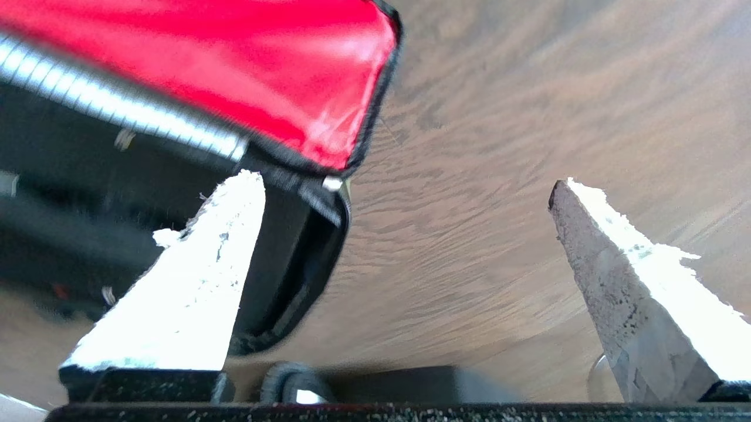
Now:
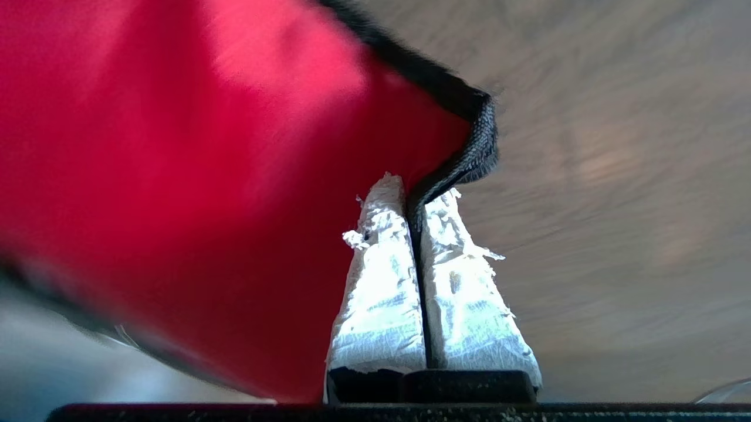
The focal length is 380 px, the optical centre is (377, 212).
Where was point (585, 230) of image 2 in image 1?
[500, 209]
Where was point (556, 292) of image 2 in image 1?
[484, 273]
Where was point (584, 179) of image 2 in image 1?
[495, 164]
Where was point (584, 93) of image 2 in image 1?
[490, 96]
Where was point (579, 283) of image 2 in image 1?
[500, 262]
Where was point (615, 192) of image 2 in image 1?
[518, 175]
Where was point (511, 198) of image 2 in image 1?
[445, 183]
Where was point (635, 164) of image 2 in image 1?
[528, 151]
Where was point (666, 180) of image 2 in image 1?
[549, 164]
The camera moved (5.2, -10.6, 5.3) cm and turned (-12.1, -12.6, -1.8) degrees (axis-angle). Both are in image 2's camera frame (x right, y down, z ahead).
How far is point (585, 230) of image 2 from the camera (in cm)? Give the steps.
Same point in image 1: (500, 209)
Lens distortion: small
With the camera's turn undone = (500, 209) rotated by (12.1, 12.6, 1.8) degrees = (607, 128)
Shift in y = 128 − 230 = -102 px
Pixels from centre = 128 − 212 = -84 px
Depth = (focal length × move down − pixels from centre × move ahead) ÷ shift = (380 × (-10.6) − (-84) × 5.3) ÷ (-102) = (-4028 − (-445.2)) ÷ (-102) = -3582.8 ÷ (-102) = 35.1 cm
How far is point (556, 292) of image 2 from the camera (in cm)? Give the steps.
Same point in image 1: (484, 273)
Lens distortion: small
With the camera's turn undone = (484, 273) rotated by (12.1, 12.6, 1.8) degrees = (579, 199)
Shift in y = 199 − 292 = -93 px
Pixels from centre = 199 − 212 = -13 px
Depth = (focal length × move down − pixels from centre × move ahead) ÷ shift = (380 × (-10.6) − (-13) × 5.3) ÷ (-93) = (-4028 − (-68.9)) ÷ (-93) = -3959.1 ÷ (-93) = 42.6 cm
